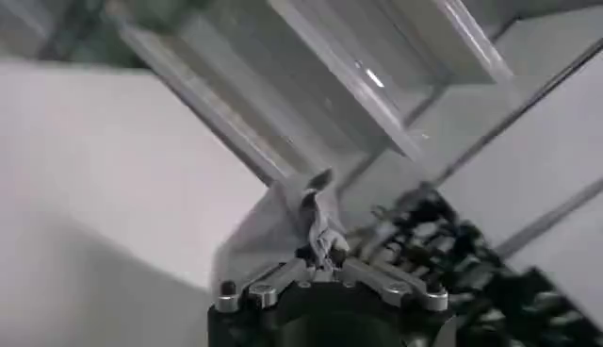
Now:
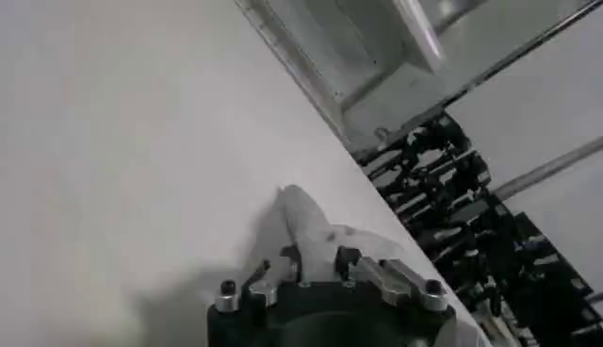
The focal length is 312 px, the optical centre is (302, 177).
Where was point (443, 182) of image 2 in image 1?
[442, 249]
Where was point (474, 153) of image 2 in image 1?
[467, 222]
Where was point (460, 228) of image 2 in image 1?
[469, 293]
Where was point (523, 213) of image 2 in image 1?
[534, 266]
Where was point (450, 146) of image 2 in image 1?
[443, 221]
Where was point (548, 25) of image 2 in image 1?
[500, 119]
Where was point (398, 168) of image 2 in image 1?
[394, 246]
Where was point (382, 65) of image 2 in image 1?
[368, 150]
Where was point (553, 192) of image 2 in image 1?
[559, 243]
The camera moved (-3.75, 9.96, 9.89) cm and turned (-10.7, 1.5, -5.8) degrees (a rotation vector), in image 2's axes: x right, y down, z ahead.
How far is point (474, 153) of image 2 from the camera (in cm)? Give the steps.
Match in image 1: (467, 222)
Lens distortion: small
Corrected for the turn = (467, 222) rotated by (10.7, -1.5, 5.8) degrees = (452, 179)
Shift in y = 179 − 153 = 26 px
Pixels from centre = 179 − 177 = 2 px
Depth = (focal length × move down − pixels from centre × move ahead) ÷ shift = (312 × 9.96 − 2 × 9.89) ÷ 26 = (3107.52 − 19.78) ÷ 26 = 3087.74 ÷ 26 = 118.8 cm
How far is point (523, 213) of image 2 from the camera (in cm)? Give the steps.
Match in image 1: (534, 266)
Lens distortion: small
Corrected for the turn = (534, 266) rotated by (10.7, -1.5, 5.8) degrees = (506, 226)
Shift in x = 506 − 523 = -17 px
Pixels from centre = 506 − 302 = 204 px
Depth = (focal length × move right − pixels from centre × move ahead) ÷ shift = (312 × (-3.75) − 204 × 9.89) ÷ (-17) = (-1170 − 2017.56) ÷ (-17) = -3187.56 ÷ (-17) = 187.5 cm
